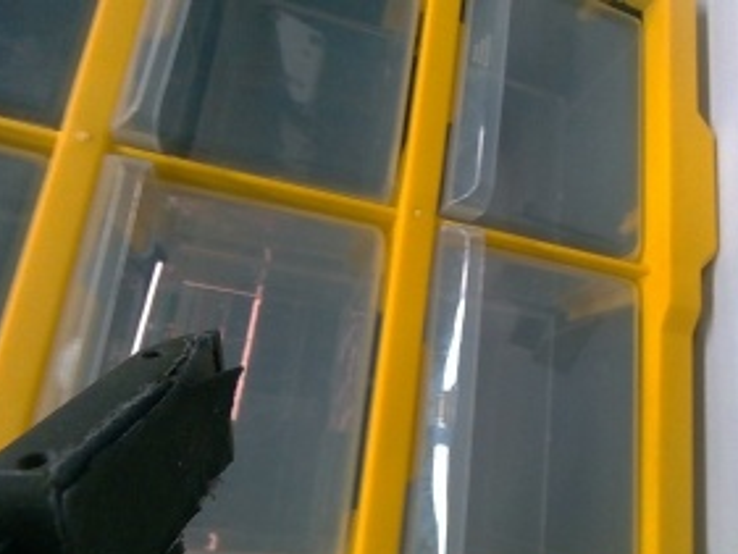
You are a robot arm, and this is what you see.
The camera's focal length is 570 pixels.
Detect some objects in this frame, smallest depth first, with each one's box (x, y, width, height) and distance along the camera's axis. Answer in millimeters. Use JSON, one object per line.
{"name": "clear plastic bin", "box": [116, 0, 302, 200], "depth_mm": 183}
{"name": "clear plastic bin", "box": [444, 0, 199, 255], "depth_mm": 212}

